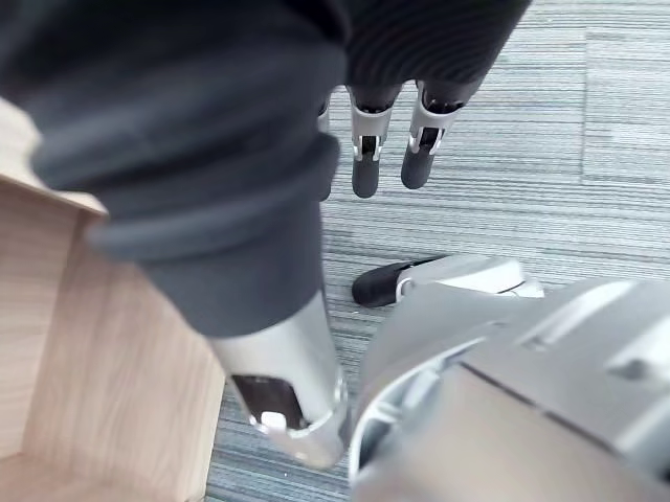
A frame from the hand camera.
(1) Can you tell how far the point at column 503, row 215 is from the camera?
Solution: 56.0 cm
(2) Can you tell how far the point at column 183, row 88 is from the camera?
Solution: 3.7 cm
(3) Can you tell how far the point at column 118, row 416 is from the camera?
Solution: 56.3 cm
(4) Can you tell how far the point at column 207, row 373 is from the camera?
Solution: 57.0 cm
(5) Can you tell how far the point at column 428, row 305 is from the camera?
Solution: 14.3 cm
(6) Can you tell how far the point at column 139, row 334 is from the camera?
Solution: 58.6 cm
